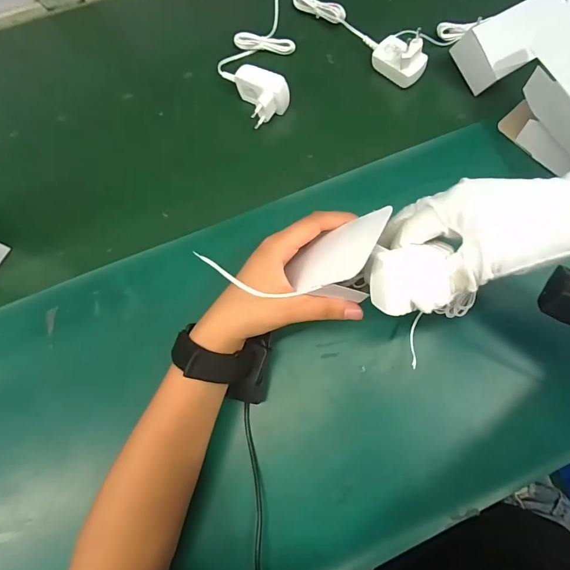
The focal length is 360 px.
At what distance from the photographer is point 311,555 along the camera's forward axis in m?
0.312

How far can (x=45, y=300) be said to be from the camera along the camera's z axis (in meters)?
0.405

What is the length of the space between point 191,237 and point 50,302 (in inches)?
5.93

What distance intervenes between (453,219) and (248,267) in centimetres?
15.5

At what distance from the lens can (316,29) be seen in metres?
0.462

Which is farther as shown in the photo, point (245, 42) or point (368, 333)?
point (245, 42)

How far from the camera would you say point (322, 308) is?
268mm

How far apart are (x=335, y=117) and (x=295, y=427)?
368mm

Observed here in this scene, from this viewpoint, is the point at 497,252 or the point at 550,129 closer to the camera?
the point at 497,252

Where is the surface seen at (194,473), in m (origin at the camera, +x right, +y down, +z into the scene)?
(-0.068, 0.148, 0.310)

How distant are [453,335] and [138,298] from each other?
316 mm

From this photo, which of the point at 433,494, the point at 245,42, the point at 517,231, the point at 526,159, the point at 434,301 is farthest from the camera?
the point at 245,42

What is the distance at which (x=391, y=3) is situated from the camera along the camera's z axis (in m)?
0.497

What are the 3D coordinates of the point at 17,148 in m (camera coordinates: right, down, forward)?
(-0.332, -0.176, 0.506)

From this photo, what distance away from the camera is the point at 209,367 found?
0.285 metres

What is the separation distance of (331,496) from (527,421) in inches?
7.33

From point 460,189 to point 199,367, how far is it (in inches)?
8.49

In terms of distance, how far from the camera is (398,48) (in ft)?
1.331

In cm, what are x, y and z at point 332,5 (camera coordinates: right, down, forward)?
(6.3, -36.2, 44.1)

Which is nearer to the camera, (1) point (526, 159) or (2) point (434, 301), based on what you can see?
(2) point (434, 301)

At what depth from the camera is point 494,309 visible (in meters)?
0.317

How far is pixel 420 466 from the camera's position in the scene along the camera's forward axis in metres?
0.317

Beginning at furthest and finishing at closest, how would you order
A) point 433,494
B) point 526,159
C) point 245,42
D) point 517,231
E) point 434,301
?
point 245,42
point 526,159
point 433,494
point 434,301
point 517,231
